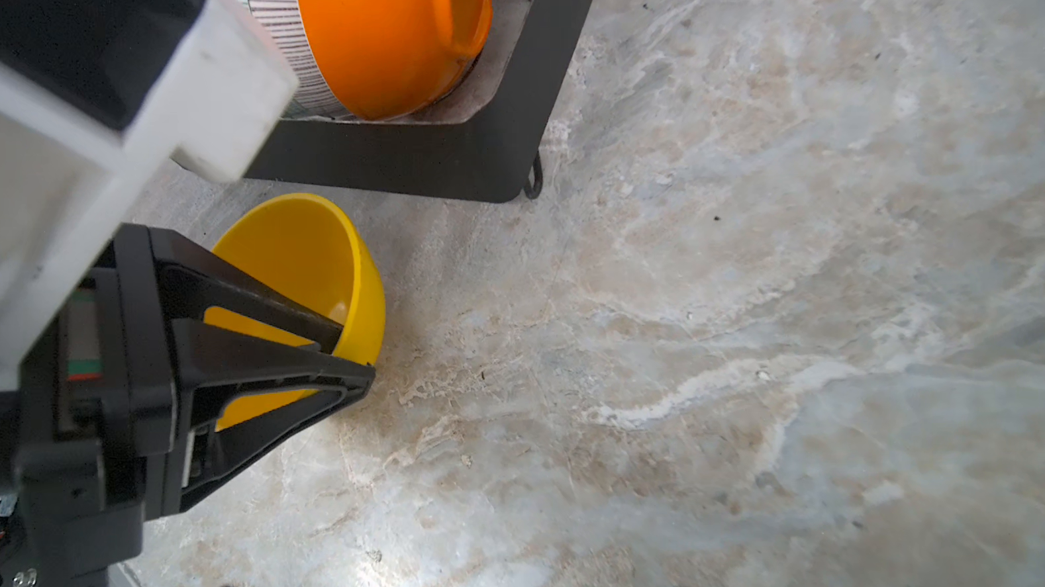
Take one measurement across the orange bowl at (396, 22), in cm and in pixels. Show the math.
Real size: about 8.6 cm
Edge pixels: (308, 41), (485, 41)
Apparent size = 485 - 308 = 177 px
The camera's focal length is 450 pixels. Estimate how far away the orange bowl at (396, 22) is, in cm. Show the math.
Distance from the camera = focal length * real size / apparent size = 450 * 8.6 / 177 = 21.9 cm
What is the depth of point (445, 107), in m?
0.276
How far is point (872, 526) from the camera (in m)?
0.145
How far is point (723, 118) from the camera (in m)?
0.203
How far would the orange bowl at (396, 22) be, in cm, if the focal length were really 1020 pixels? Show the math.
Distance from the camera = focal length * real size / apparent size = 1020 * 8.6 / 177 = 49.6 cm
